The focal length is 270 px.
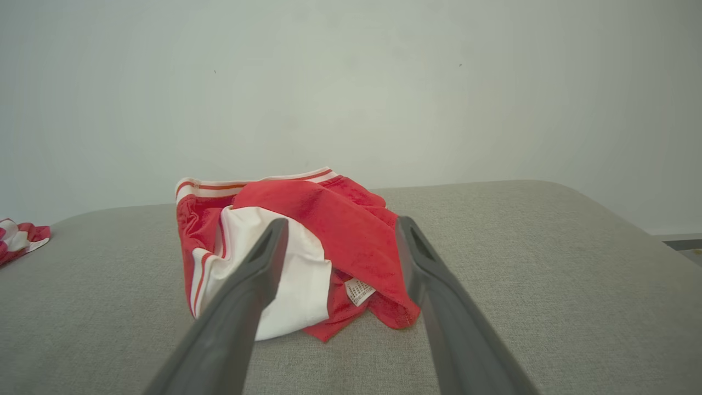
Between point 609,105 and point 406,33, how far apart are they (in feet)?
1.574

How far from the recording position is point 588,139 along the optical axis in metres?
0.602

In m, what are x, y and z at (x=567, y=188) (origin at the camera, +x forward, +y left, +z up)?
(0.441, -0.374, 0.014)

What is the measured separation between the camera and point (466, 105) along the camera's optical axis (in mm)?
594

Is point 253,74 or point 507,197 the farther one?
point 253,74

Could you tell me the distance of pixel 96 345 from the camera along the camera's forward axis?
0.741ft

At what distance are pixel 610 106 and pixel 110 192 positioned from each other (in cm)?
131.9

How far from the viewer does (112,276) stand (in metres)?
0.302

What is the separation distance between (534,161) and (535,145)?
0.039 meters

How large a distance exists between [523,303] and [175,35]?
2.596 feet

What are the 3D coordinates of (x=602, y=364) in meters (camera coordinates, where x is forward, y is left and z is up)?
(0.177, -0.180, -0.118)

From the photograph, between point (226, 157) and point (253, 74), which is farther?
point (226, 157)

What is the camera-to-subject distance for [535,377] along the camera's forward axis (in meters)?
0.176

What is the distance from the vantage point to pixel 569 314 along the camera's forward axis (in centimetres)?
21.3

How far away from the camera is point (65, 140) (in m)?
0.713

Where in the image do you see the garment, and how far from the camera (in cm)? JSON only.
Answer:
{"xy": [307, 247], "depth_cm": 21.6}

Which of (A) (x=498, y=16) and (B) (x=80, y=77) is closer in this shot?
(A) (x=498, y=16)

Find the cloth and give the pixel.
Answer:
(19,238)

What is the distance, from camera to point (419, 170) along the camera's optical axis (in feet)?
2.191
